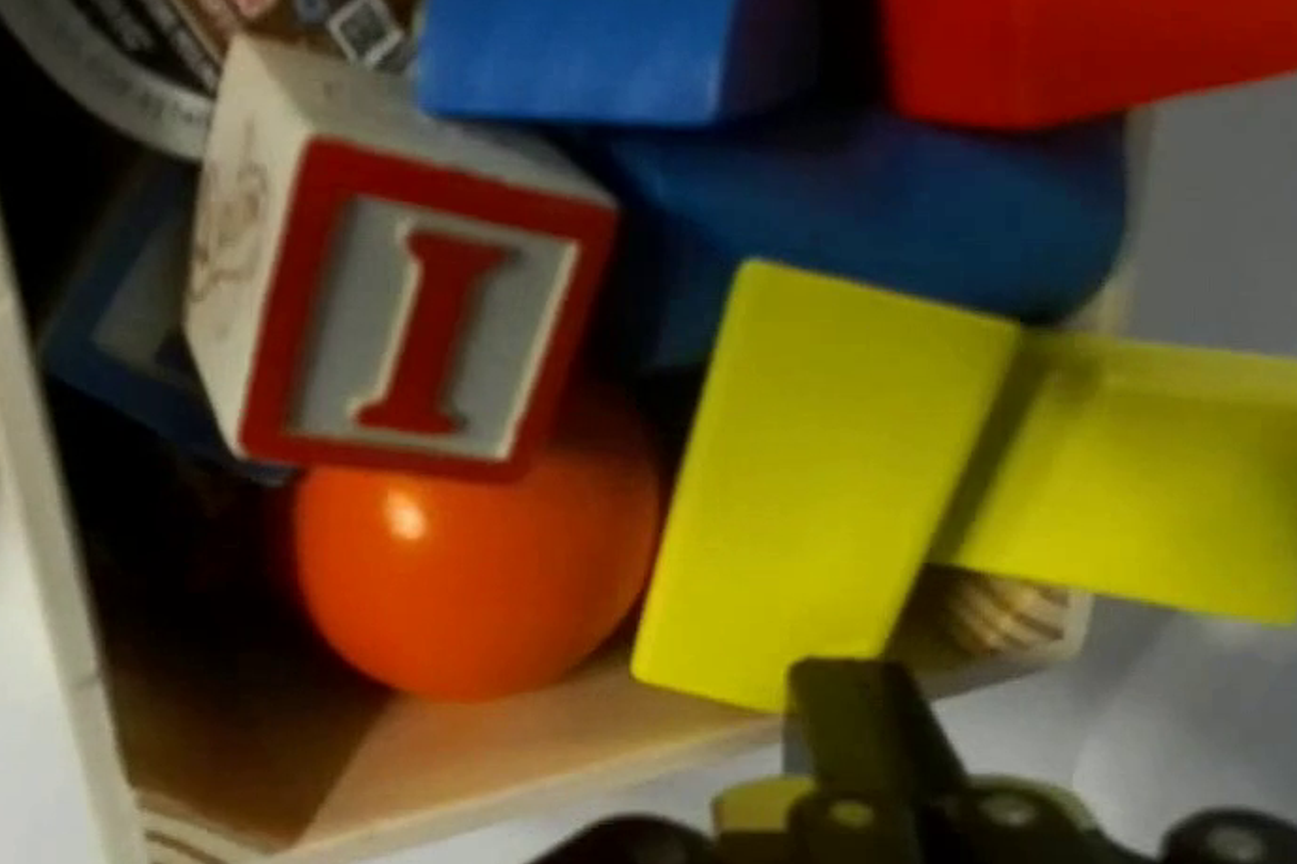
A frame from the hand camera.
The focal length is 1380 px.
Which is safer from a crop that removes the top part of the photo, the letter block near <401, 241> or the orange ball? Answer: the orange ball
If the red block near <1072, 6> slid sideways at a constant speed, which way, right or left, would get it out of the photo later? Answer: left
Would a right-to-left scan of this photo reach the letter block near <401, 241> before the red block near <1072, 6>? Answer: no
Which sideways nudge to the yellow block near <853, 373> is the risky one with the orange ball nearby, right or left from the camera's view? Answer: left
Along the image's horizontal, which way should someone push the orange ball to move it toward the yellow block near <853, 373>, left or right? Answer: right
